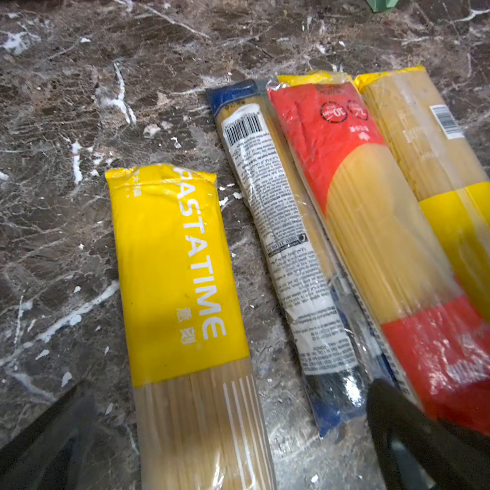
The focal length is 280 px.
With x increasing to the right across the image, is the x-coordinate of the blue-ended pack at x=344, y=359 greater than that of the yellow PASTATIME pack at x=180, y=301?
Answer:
yes
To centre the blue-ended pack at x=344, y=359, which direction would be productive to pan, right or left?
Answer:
right
